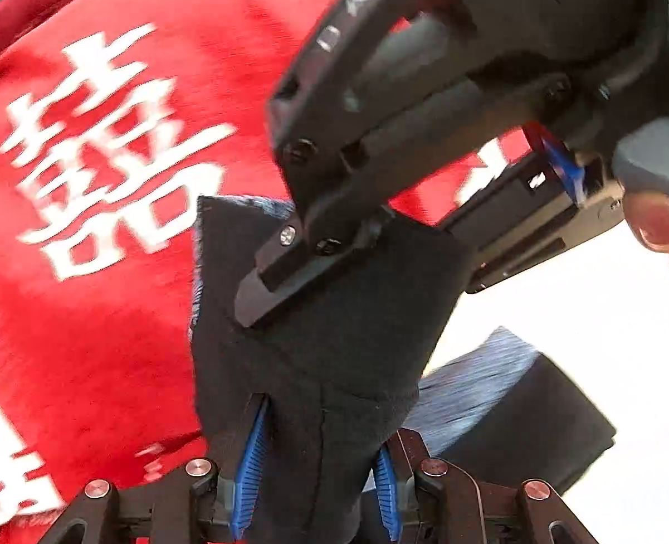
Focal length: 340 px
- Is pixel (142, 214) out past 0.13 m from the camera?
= yes
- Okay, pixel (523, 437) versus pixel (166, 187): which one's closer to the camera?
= pixel (523, 437)
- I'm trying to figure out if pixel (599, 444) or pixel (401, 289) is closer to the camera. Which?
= pixel (401, 289)
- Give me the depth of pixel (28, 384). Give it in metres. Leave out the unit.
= 0.289
